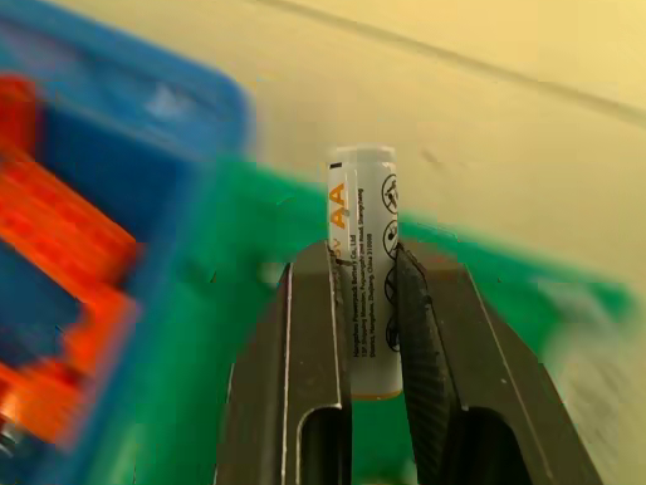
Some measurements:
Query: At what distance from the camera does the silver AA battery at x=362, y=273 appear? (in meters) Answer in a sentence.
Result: As far as I can tell, the silver AA battery at x=362, y=273 is 0.090 m from the camera.
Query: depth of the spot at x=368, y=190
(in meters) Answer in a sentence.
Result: The spot at x=368, y=190 has a depth from the camera of 0.091 m.
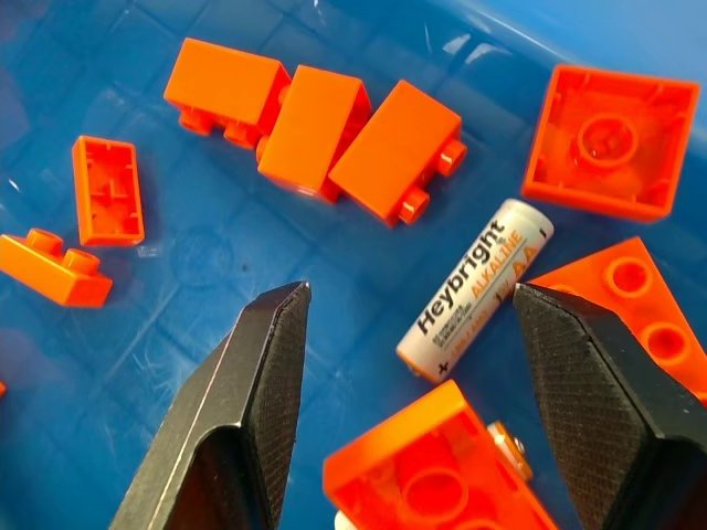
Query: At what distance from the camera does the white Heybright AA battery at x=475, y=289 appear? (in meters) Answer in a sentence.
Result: As far as I can tell, the white Heybright AA battery at x=475, y=289 is 0.117 m from the camera.
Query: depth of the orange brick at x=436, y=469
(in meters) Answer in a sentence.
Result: The orange brick at x=436, y=469 has a depth from the camera of 0.094 m.
